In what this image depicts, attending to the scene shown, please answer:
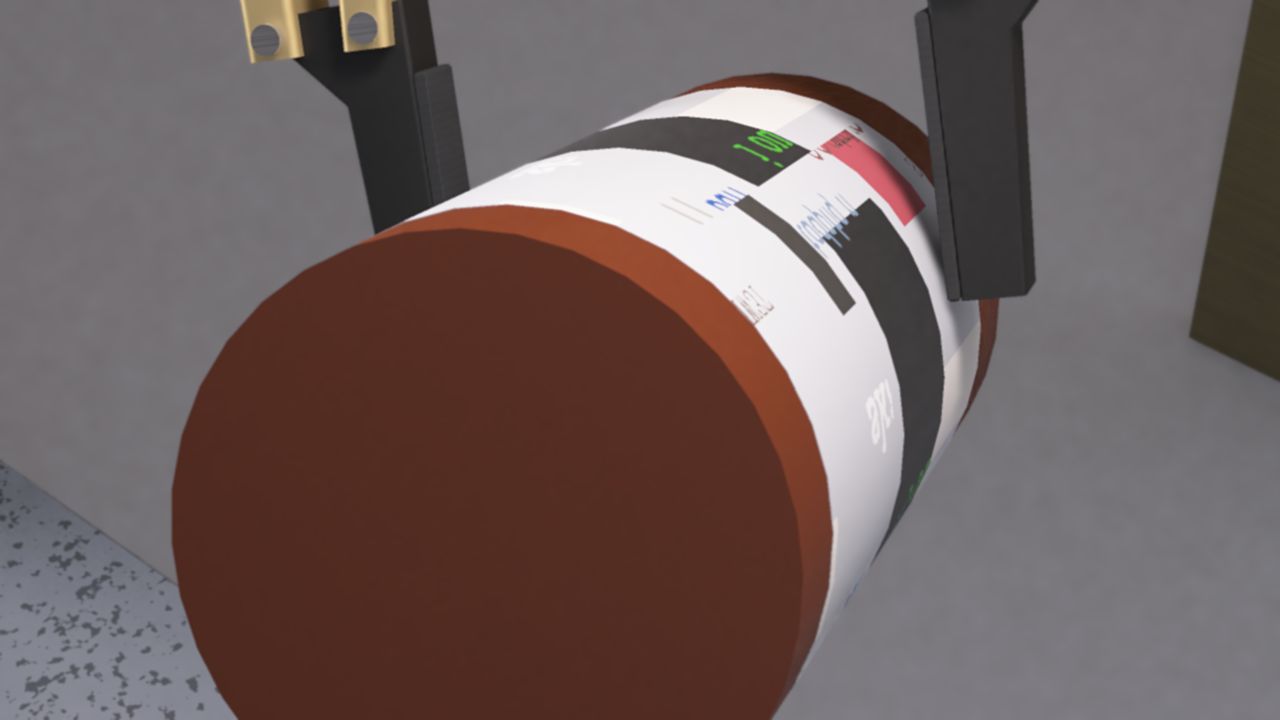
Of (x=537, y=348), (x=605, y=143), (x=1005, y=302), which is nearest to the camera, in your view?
(x=537, y=348)

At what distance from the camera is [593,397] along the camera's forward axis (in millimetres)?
259

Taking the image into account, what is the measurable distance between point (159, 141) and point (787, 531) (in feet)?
7.04

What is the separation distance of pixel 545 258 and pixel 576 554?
0.03 meters

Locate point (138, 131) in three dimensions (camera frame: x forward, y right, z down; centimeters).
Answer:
(235.3, -46.2, -21.1)

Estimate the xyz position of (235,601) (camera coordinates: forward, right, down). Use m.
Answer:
(0.276, -0.044, 0.026)

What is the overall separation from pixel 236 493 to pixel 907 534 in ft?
5.59

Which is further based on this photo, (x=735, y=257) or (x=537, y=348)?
(x=735, y=257)

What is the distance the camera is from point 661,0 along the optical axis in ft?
8.29

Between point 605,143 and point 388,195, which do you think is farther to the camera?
point 388,195

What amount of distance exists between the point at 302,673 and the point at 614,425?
4.6 cm

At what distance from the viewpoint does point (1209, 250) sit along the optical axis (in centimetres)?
206.7

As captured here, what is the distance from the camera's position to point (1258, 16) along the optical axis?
75.57 inches

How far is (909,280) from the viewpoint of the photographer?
33.2 cm

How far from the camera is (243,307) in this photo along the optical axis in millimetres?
2159

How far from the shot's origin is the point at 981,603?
1899 mm

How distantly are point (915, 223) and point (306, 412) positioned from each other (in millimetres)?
111

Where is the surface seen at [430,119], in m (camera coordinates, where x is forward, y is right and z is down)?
(0.361, -0.030, -0.034)

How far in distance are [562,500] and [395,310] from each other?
0.086 feet

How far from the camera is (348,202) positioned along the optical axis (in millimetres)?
2272

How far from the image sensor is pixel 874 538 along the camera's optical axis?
30.2 cm

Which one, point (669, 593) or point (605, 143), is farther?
point (605, 143)

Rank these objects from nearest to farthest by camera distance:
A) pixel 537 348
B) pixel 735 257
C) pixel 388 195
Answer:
pixel 537 348 → pixel 735 257 → pixel 388 195
